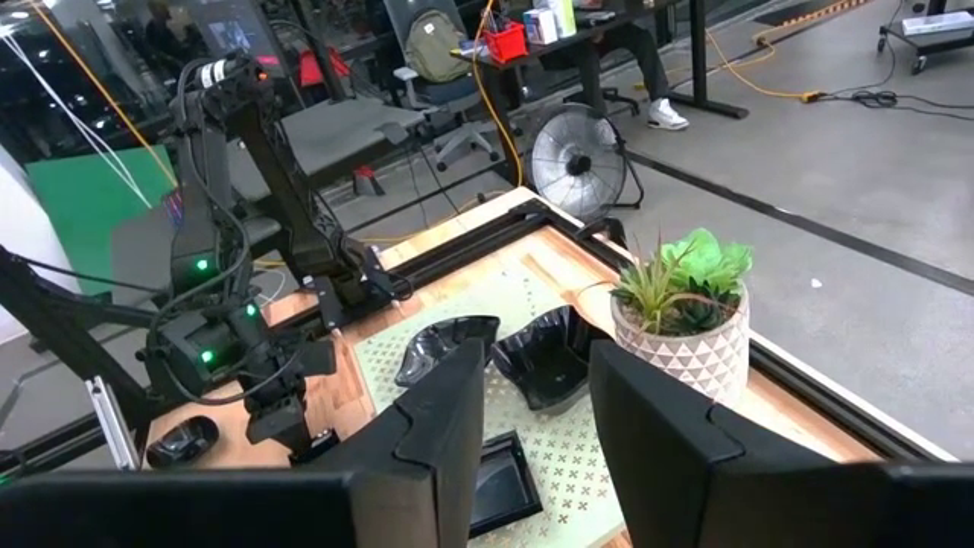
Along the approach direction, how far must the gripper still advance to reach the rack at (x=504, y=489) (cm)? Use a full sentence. Moving straight along its axis, the tool tip reaches the level of the rack at (x=504, y=489) after 16.6 centimetres.
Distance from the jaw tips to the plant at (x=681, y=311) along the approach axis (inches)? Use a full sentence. To be level with the plant at (x=681, y=311), the gripper must still advance 12.4 inches.
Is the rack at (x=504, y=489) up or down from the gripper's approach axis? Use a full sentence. In the gripper's frame, the vertical direction toward the rack at (x=504, y=489) is down.
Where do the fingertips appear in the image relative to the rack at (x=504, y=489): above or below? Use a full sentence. The fingertips appear above the rack at (x=504, y=489) in the image.
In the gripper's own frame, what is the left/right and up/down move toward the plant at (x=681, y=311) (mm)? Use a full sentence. The sideways and vertical offset from the gripper's axis to the plant at (x=681, y=311) is 157 millimetres to the right and 134 millimetres down.
